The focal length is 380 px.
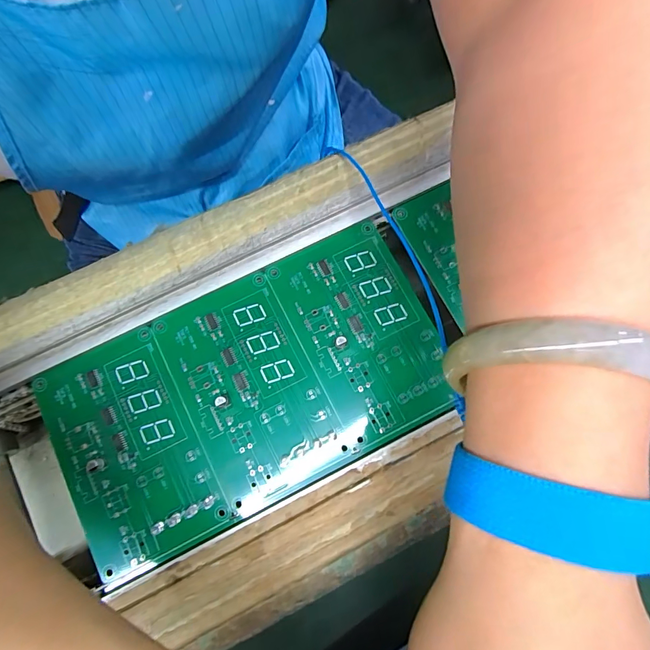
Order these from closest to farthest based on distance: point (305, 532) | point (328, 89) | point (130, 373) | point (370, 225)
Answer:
point (305, 532) < point (130, 373) < point (370, 225) < point (328, 89)

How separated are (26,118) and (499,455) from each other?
25.8cm

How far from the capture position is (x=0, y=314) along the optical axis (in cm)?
20.6

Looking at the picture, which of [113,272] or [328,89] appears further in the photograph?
[328,89]

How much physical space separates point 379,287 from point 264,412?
0.101m

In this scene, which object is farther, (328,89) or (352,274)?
(328,89)

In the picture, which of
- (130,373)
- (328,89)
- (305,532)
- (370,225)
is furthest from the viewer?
(328,89)

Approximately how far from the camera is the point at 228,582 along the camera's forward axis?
0.614 feet

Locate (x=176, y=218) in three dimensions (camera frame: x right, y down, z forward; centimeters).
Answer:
(-14.0, -9.9, 35.0)

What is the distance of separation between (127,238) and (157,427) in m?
0.226

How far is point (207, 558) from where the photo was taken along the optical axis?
19.3 cm

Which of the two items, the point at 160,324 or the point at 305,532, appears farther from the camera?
the point at 160,324

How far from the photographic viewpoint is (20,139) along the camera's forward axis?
192 millimetres

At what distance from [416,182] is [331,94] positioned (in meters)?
0.227

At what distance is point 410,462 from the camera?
0.204m

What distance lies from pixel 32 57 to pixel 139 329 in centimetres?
13.6

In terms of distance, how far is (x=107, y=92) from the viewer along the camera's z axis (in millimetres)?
195

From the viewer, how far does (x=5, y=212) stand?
0.992 m

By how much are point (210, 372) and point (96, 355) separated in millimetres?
69

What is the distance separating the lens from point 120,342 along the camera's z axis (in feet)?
0.715

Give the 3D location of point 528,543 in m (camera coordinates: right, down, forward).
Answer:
(0.055, 0.060, 0.107)

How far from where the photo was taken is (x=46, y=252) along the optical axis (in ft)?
3.428

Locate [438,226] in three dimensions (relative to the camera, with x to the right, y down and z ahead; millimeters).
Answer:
(70, -61, 245)
